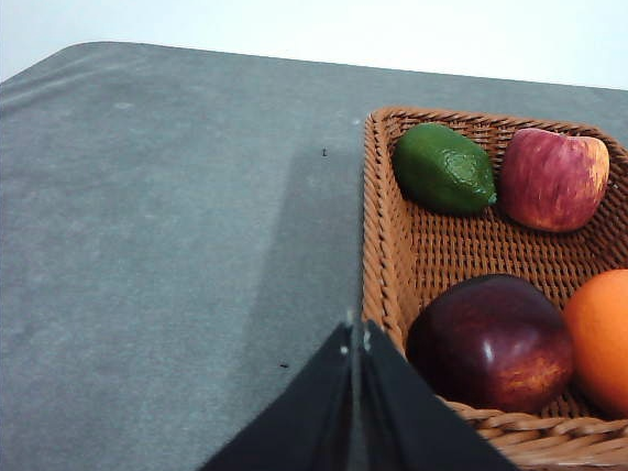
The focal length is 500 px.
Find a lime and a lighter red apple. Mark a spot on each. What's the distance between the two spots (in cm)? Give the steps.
Lime: at (443, 170), depth ≈ 34.4 cm
Lighter red apple: at (553, 178), depth ≈ 32.6 cm
Gap across the image ≈ 6.9 cm
Depth gap = 34.4 - 32.6 = 1.8 cm
Distance = √(gap across the image² + depth gap²) = √(6.9² + 1.8²) = 7.1 cm
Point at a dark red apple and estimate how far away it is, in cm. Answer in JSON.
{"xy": [491, 343], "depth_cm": 19.5}
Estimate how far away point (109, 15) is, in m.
0.672
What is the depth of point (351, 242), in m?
0.351
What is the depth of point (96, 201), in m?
0.364
